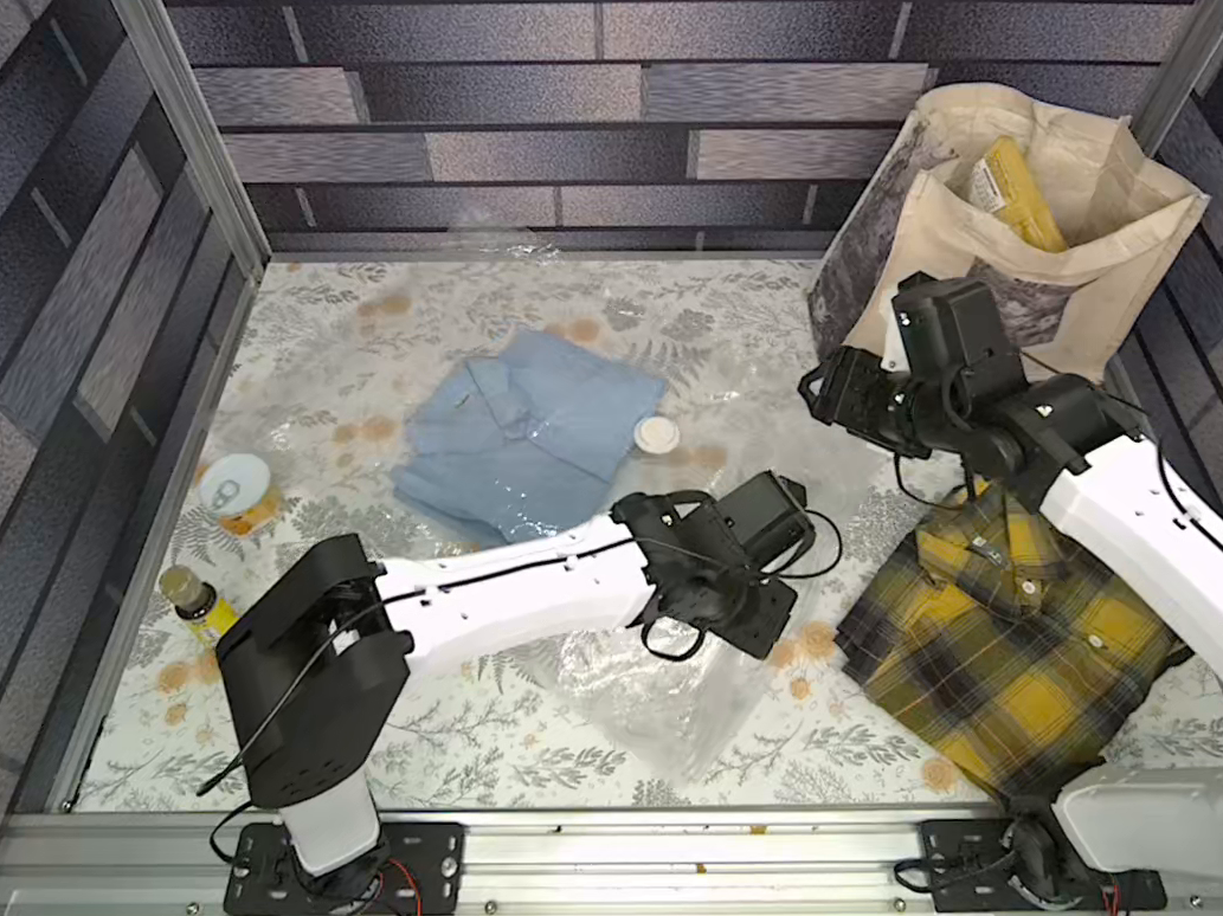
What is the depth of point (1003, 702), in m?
0.81
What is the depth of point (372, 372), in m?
1.11
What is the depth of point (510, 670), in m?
0.87
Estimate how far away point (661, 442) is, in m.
0.99
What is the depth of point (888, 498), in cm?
99.3
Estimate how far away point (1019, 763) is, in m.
0.77
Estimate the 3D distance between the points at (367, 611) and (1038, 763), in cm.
63.9
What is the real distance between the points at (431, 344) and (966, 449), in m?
0.76
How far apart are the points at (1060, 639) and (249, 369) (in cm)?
98.3
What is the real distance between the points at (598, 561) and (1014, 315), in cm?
60.2
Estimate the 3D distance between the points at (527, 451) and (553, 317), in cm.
22.6
